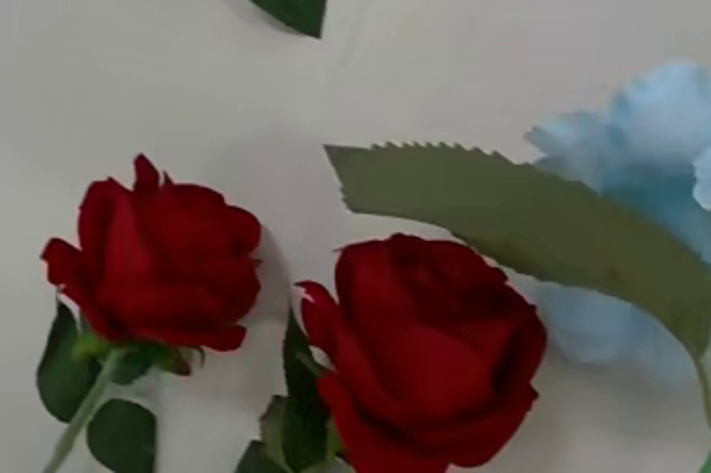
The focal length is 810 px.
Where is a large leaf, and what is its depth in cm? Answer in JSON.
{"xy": [512, 214], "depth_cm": 20.0}
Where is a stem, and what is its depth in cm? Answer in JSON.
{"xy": [64, 449], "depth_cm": 37.0}
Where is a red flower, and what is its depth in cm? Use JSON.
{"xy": [424, 360], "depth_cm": 25.4}
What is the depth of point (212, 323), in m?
0.329
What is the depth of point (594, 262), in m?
0.204
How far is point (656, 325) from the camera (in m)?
0.272
